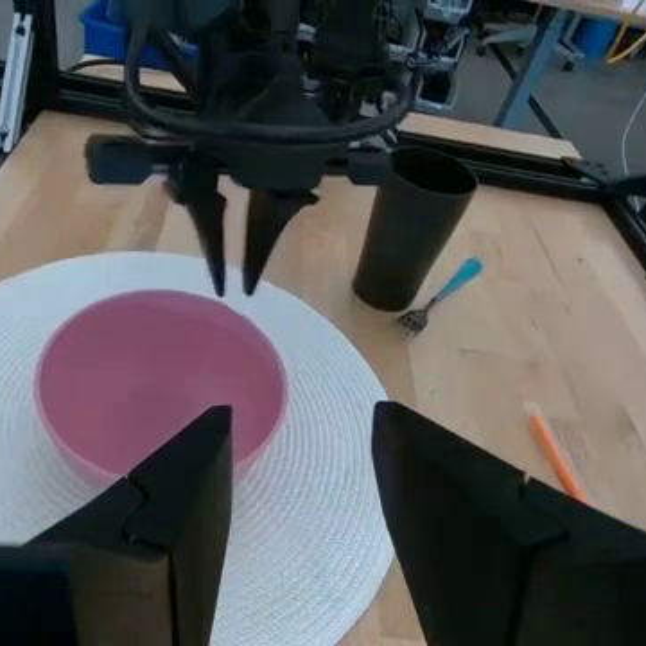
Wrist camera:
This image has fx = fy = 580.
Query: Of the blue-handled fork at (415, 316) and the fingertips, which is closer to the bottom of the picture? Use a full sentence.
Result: The fingertips are nearer the bottom of the picture than the blue-handled fork at (415, 316).
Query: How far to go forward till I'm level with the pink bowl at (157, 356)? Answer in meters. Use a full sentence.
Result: Looking down the gripper's axis, the fingertips are behind the pink bowl at (157, 356) by 0.273 m.
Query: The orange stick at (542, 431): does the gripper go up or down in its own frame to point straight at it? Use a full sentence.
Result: To aim directly at the orange stick at (542, 431), the end effector must shift, in its own frame, down.
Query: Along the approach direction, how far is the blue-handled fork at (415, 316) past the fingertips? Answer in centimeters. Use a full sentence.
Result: The along-axis distance from the fingertips to the blue-handled fork at (415, 316) works out to 40.1 cm.
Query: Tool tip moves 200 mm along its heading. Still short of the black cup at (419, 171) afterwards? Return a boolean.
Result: True
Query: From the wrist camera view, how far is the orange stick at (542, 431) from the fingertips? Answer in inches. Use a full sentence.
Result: Distance from the claw tips to the orange stick at (542, 431) is estimated at 16.3 in.
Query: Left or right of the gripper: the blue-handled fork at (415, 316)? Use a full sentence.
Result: With the gripper as reference, the blue-handled fork at (415, 316) sits to the right.
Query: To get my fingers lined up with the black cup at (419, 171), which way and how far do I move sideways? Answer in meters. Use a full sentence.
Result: Relative to the jaws, the side-to-side position of the black cup at (419, 171) is 0.137 m right.
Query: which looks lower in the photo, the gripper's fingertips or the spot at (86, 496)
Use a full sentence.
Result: In the photo, the spot at (86, 496) appears lower than the gripper's fingertips.
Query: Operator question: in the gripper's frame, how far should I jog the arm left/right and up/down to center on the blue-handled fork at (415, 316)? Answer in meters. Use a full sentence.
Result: In the gripper's frame, pointing the fingers straight at the blue-handled fork at (415, 316) calls for a shift of 0.145 m right and 0.122 m down.
